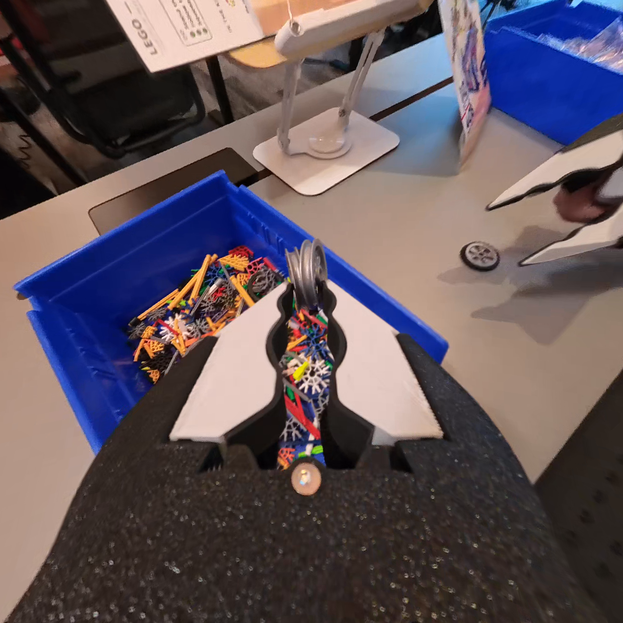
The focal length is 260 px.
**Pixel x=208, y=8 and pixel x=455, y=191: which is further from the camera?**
pixel x=455, y=191

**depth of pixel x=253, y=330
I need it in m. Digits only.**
0.097

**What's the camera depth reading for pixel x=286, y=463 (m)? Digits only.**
0.236

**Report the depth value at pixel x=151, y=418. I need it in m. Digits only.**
0.067

